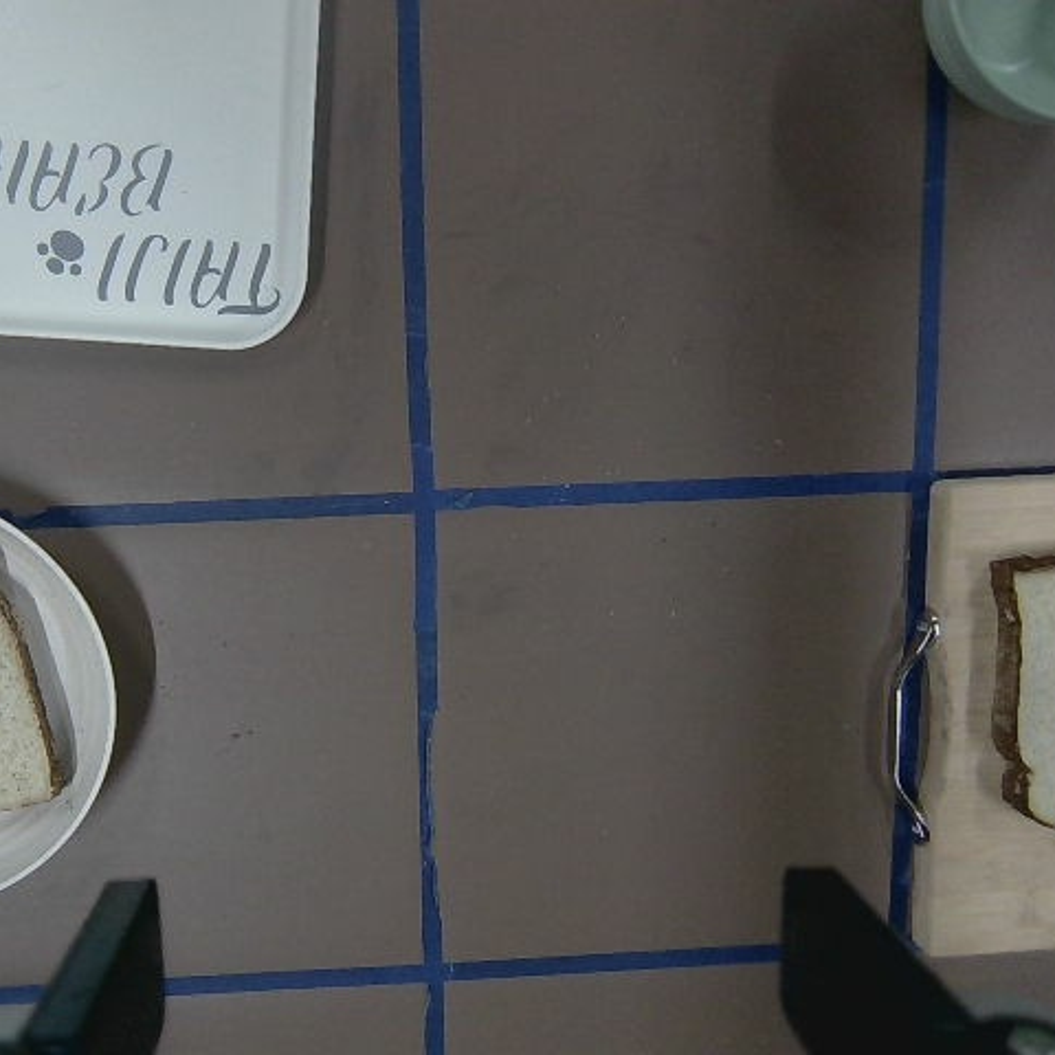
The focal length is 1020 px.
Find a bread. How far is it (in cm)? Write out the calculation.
Position in the image: (1040, 592)
Edges: (1039, 557), (1039, 820)
Size in the image = 820 − 557 = 263 px
Actual size ≈ 12.5 cm
Distance from the camera = focal length × actual size / size in the image = 1020 × 12.5 / 263 = 48.5 cm
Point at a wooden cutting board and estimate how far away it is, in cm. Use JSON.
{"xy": [1003, 880], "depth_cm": 49.6}
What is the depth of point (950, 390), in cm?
47.2
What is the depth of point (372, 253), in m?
0.45
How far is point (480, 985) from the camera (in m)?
0.51
